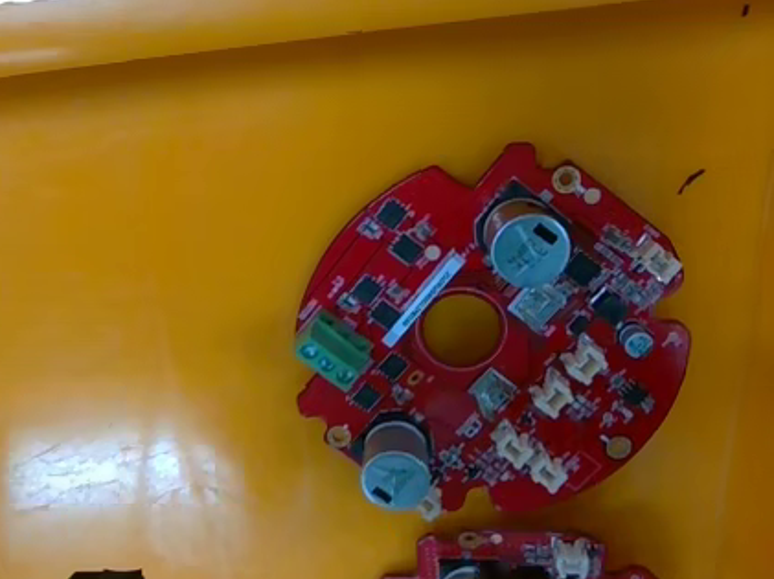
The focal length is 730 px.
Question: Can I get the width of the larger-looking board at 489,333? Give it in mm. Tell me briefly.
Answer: To grasp the larger-looking board at 489,333, the gripper must open about 92 mm.

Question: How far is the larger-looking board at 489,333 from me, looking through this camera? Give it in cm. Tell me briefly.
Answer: Seen from the camera, the larger-looking board at 489,333 lies at a depth of 17.5 cm.

